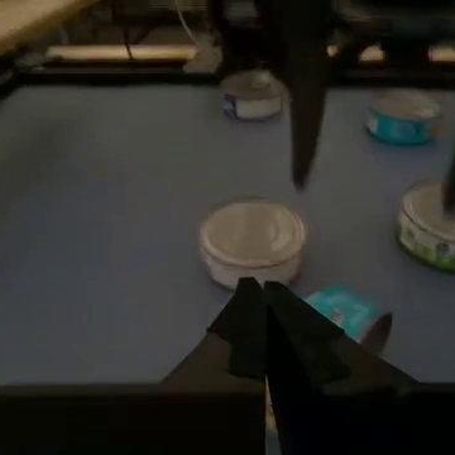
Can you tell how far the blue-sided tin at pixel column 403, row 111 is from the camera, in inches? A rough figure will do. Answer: 18 in.
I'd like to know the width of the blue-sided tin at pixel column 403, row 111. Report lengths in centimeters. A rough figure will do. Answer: Looks like 8 cm.
